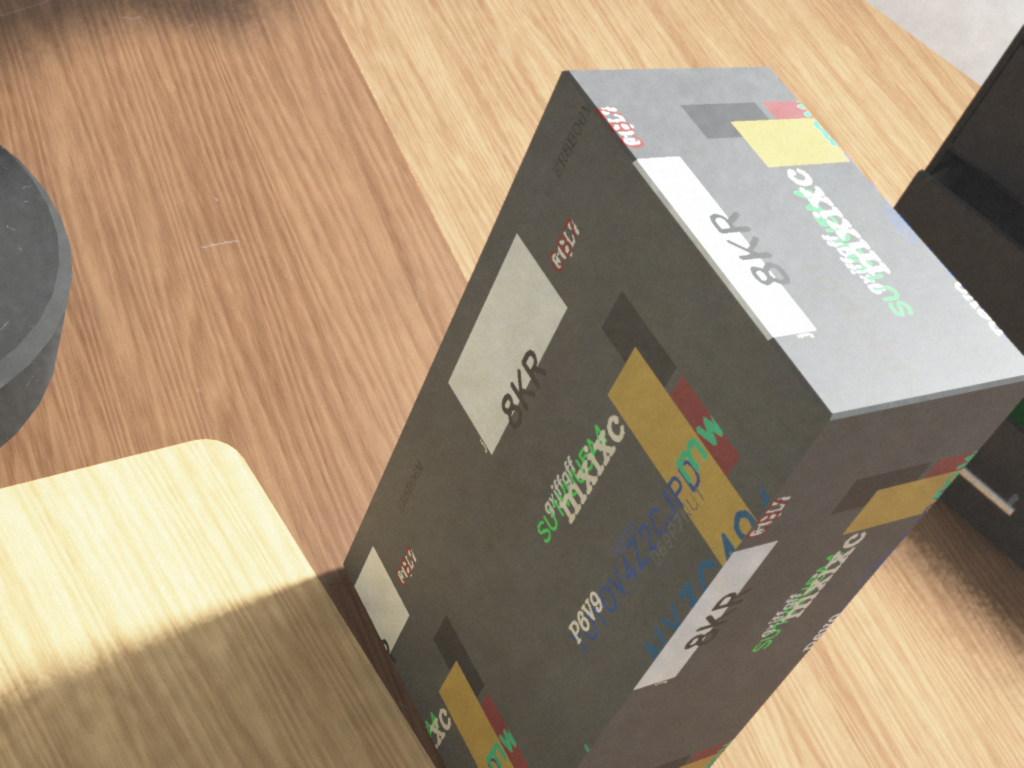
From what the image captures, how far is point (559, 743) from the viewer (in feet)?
1.09

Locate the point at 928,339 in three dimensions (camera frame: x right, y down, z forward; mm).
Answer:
(77, -8, 277)

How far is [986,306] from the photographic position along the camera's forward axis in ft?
5.91

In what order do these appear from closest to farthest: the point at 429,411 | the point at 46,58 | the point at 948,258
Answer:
the point at 429,411 → the point at 46,58 → the point at 948,258

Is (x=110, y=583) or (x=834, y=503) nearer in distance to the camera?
(x=834, y=503)

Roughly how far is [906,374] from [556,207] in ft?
0.27

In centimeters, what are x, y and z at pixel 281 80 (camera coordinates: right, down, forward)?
(-8.6, -11.3, 55.7)

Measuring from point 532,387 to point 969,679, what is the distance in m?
1.51

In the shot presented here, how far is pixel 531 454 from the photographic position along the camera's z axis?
1.072 ft

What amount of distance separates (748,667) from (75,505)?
181 mm

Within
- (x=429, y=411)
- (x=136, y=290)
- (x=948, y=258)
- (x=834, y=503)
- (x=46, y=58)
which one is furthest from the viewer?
(x=948, y=258)

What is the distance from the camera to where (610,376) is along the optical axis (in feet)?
0.98

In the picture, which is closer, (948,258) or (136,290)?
(136,290)

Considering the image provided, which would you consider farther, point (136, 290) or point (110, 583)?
point (136, 290)

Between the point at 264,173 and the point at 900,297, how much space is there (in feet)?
0.94

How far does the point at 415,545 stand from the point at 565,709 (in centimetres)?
6.6

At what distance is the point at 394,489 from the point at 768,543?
12.6cm

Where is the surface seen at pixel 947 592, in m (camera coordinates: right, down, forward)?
(0.523, 0.250, 1.794)

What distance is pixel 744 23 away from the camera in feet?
8.67

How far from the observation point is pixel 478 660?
357mm

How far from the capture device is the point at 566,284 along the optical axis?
308 mm

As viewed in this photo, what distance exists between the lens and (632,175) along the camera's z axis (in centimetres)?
28.6

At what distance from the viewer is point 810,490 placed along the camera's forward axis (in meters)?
0.27
